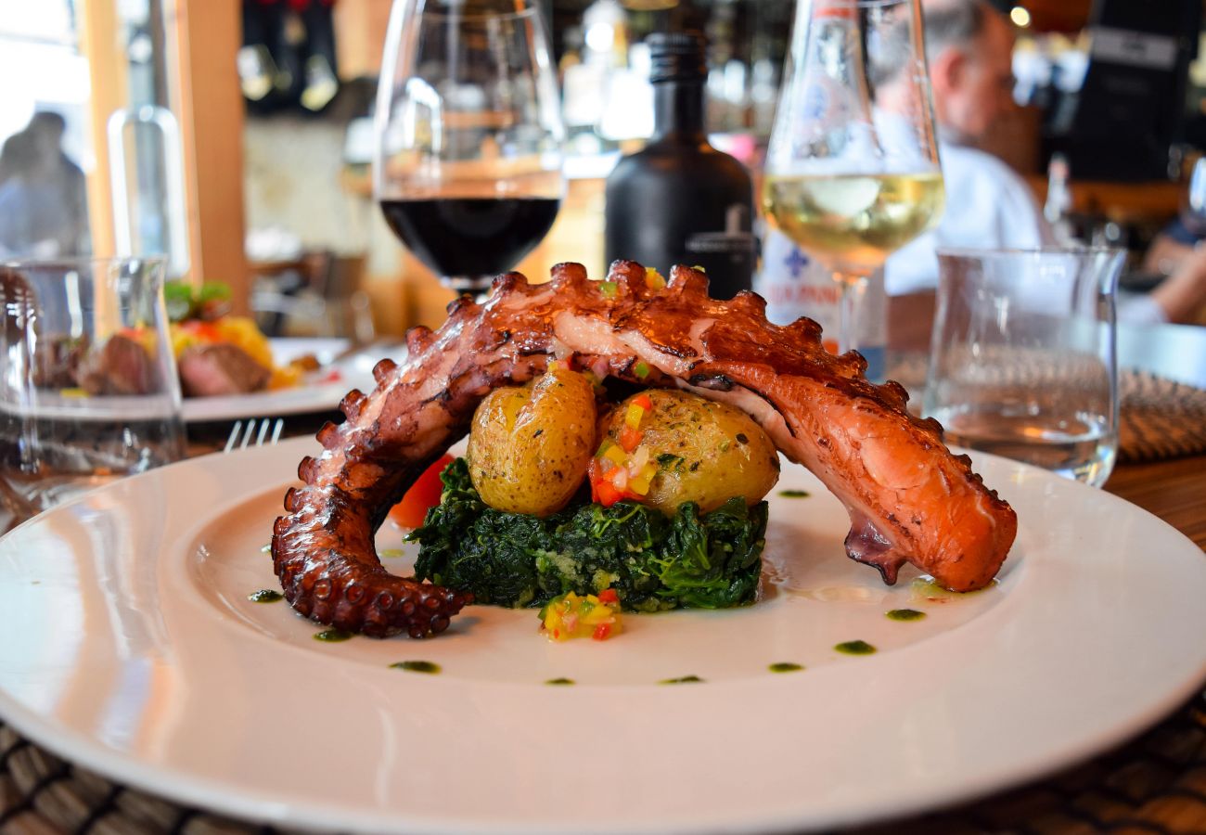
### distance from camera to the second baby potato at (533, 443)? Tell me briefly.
Depth: 460 mm.

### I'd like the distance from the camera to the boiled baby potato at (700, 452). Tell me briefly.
Estimated at 467 mm.

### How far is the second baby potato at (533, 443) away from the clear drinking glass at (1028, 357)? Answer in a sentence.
That's roughly 216 mm.

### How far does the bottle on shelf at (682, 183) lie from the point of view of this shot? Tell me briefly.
Roughly 698 mm.

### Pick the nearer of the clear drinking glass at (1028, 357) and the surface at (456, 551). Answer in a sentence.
The surface at (456, 551) is closer to the camera.

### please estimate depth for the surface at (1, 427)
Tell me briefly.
Somewhere near 543 mm.

